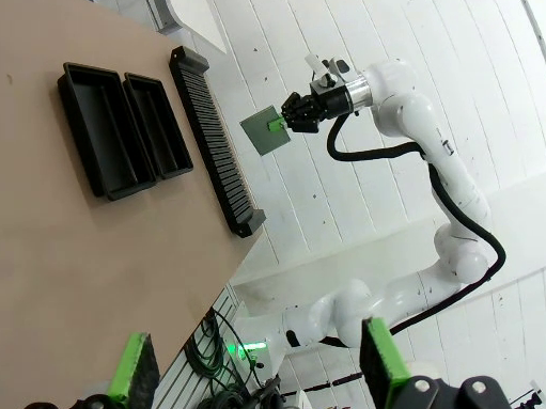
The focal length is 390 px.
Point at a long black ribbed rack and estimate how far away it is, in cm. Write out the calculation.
Location: (188, 64)
Edge pixels: (181, 47), (251, 234)
Apparent size = √((251 - 181)² + (234 - 47)²) = 200 px
Real size ≈ 47.2 cm
Distance = focal length × real size / apparent size = 390 × 47.2 / 200 = 92.0 cm
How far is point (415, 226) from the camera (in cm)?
196.4
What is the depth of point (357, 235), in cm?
206.5
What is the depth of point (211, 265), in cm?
72.3
